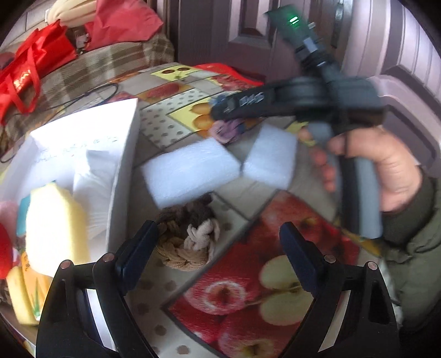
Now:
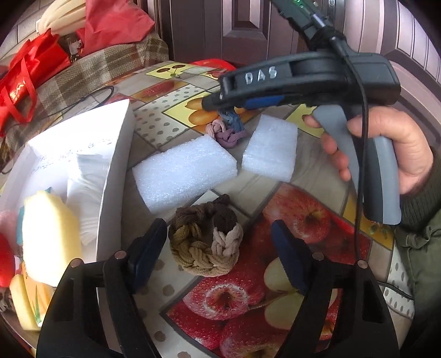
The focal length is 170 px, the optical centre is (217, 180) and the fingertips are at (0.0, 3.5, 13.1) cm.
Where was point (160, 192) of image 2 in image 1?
[169, 191]
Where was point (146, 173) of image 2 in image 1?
[155, 172]
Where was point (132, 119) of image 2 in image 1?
[138, 118]
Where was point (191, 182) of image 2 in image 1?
[198, 182]
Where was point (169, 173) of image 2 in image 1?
[177, 173]
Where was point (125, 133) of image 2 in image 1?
[133, 133]
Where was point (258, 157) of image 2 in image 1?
[258, 165]
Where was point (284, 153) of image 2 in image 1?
[282, 162]
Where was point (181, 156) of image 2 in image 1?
[188, 157]
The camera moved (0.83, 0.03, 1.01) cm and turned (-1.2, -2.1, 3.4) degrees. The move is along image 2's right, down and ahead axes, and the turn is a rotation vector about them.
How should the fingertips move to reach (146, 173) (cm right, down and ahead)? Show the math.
Match in image 1: (155, 172)
Lens distortion: too large to triangulate
Depth by eye ≈ 14.1 cm
Right of the camera ≈ -6.3 cm
Down from the camera ≈ -0.6 cm
From the fingertips = (right, down, depth) - fingertips = (-6.3, -0.6, 14.1) - (0.0, 3.5, 13.1) = (-6.3, -4.1, 1.0) cm
If I closed now, would that point be between the fingertips? no
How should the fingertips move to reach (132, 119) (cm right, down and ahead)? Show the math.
Match in image 1: (138, 118)
Lens distortion: too large to triangulate
Depth by eye ≈ 20.2 cm
Right of the camera ≈ -11.7 cm
Down from the camera ≈ -8.4 cm
From the fingertips = (right, down, depth) - fingertips = (-11.7, -8.4, 20.2) - (0.0, 3.5, 13.1) = (-11.7, -11.9, 7.1) cm
If I closed now, would that point be between the fingertips? no
